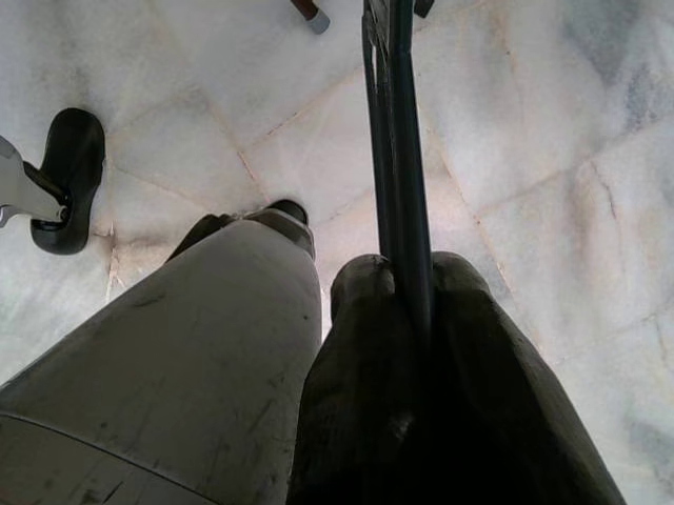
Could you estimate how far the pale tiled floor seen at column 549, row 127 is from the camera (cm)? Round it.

62 centimetres

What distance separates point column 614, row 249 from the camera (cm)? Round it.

66 centimetres

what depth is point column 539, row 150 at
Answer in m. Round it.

0.63 metres

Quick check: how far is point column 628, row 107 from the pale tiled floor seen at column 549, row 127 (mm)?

126 millimetres

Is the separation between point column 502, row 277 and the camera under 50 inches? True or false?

true

